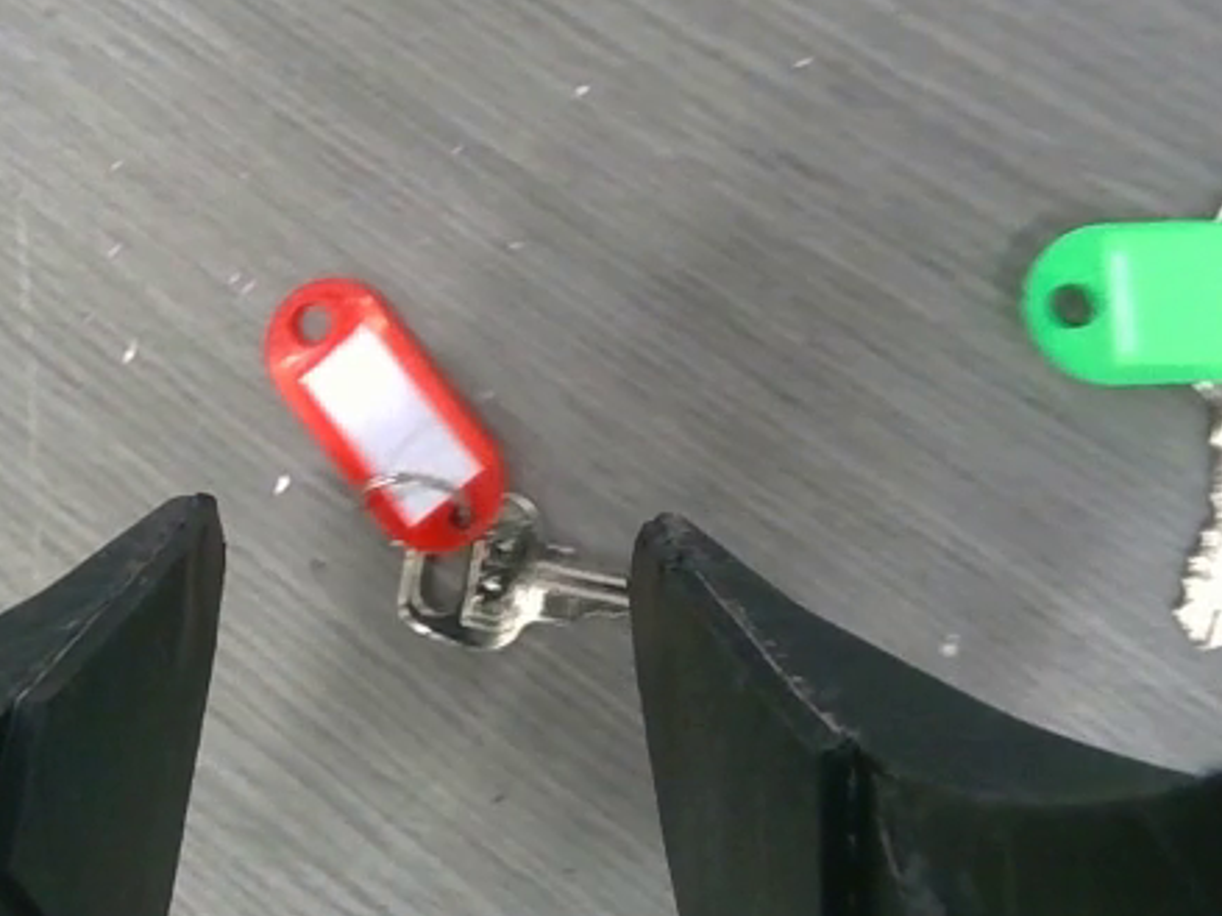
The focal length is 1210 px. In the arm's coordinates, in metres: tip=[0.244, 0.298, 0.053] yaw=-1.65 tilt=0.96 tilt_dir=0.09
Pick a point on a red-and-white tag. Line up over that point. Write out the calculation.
Red-and-white tag: at (366, 391)
Where the gripper would land: (479, 526)
Offset right in the picture ≈ -0.018 m
Offset up in the picture ≈ 0.021 m
Picture right, in the arm's axes = (cos(yaw), sin(yaw)) = (cos(-1.65), sin(-1.65)) = (-0.079, -0.997)
Picture up, in the arm's axes = (-sin(yaw), cos(yaw)) = (0.997, -0.079)
Move = offset right · picture right + offset up · picture up = -0.018 · (-0.079, -0.997) + 0.021 · (0.997, -0.079) = (0.022, 0.016) m
Goal = tip + move = (0.244, 0.298) + (0.022, 0.016) = (0.266, 0.314) m
Length of the move = √(0.022² + 0.016²) = 0.027 m
Lined up before moving (within 0.02 m)? 0.027 ≥ 0.02, so no
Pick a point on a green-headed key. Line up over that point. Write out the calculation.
Green-headed key: at (1167, 302)
Where the gripper would land: (479, 526)
Offset right in the picture ≈ 0.094 m
Offset up in the picture ≈ 0.030 m
Picture right, in the arm's axes = (cos(yaw), sin(yaw)) = (cos(-1.65), sin(-1.65)) = (-0.079, -0.997)
Picture up, in the arm's axes = (-sin(yaw), cos(yaw)) = (0.997, -0.079)
Move = offset right · picture right + offset up · picture up = 0.094 · (-0.079, -0.997) + 0.030 · (0.997, -0.079) = (0.022, -0.096) m
Goal = tip + move = (0.244, 0.298) + (0.022, -0.096) = (0.266, 0.202) m
Length of the move = √(0.022² + (-0.096)²) = 0.098 m
Lined up before moving (within 0.02 m)? 0.098 ≥ 0.02, so no
